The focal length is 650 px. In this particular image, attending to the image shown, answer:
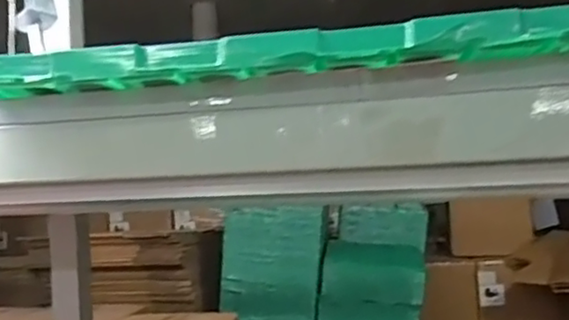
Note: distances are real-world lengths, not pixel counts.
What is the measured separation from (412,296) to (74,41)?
2.028 m

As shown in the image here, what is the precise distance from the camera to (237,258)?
2568 millimetres

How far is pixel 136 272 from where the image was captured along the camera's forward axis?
101.16 inches

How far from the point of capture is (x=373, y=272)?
8.346ft

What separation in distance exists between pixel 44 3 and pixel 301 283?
2048mm

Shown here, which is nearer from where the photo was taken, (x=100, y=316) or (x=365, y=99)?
(x=365, y=99)

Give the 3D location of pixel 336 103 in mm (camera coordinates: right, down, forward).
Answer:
(31, -34, 405)

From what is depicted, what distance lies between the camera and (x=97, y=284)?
2540mm

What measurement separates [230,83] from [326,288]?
7.385 feet

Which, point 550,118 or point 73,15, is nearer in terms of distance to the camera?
point 550,118

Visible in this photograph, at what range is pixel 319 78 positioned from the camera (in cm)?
40.6

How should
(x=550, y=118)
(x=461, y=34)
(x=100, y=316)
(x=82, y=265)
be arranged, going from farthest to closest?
(x=100, y=316), (x=82, y=265), (x=550, y=118), (x=461, y=34)

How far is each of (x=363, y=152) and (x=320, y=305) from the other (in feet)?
7.432

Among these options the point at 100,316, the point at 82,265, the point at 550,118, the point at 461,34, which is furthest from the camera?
the point at 100,316

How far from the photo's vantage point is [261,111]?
0.422 metres

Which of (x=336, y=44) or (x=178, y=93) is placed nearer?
(x=336, y=44)

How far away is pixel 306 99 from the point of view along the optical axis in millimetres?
411

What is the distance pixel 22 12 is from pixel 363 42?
1.459 feet

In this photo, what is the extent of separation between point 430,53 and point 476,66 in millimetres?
49

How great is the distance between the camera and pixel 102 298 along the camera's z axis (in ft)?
8.365

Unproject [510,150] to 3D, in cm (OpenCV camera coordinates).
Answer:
(13.4, -0.5, 40.3)

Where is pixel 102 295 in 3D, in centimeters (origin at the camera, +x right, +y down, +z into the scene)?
(-73.1, 54.7, 255.0)

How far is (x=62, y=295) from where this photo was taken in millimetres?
853
